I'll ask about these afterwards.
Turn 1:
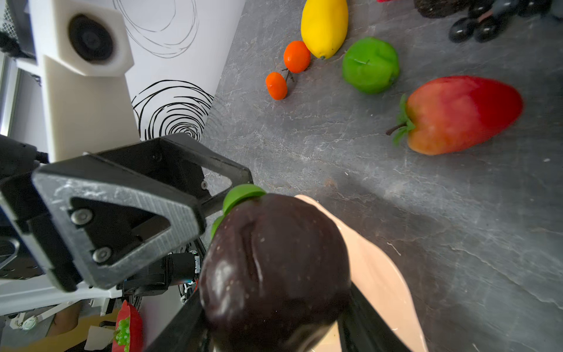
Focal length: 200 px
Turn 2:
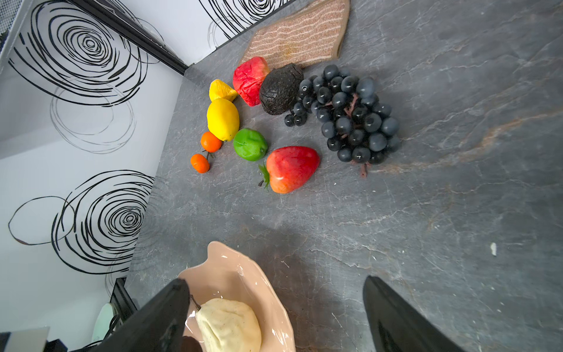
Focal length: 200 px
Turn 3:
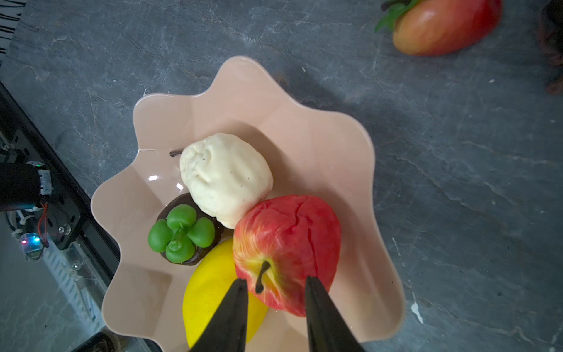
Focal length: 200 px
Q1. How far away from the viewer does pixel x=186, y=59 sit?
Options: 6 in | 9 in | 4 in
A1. 9 in

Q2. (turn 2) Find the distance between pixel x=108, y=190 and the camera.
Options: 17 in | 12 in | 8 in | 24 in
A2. 24 in

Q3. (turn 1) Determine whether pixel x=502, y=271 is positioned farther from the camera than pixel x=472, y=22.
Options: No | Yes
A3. No

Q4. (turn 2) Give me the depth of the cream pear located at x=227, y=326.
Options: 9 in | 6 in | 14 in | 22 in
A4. 9 in

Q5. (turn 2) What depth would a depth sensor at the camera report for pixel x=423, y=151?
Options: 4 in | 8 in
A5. 8 in

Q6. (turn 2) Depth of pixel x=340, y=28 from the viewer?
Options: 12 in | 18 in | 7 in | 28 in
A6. 12 in

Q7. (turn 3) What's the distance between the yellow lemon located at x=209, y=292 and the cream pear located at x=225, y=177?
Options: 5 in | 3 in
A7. 3 in

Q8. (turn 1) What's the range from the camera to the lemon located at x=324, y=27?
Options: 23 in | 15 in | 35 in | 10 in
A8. 10 in

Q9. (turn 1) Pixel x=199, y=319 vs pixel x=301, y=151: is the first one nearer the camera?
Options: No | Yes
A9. Yes

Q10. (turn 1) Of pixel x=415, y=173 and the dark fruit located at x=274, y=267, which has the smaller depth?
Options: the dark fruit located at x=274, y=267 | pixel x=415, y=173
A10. the dark fruit located at x=274, y=267

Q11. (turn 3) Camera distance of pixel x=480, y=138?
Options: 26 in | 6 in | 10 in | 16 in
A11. 6 in

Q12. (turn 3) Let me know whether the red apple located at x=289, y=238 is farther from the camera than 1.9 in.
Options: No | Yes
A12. Yes

